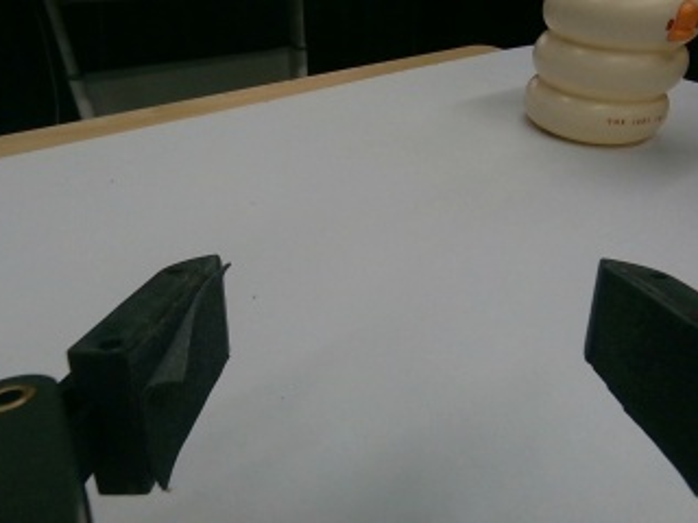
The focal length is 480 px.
Operator: Estimate how far from the lens the holder at <614, 68> is. Report lengths in inches.
Robot: About 12 in
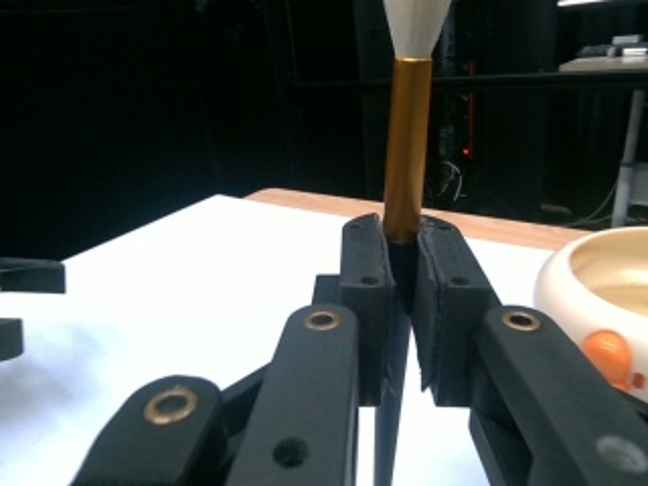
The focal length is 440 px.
Operator: Estimate how far from the lens the brush at <406, 142> is. Report lengths in inches.
Robot: About 4 in
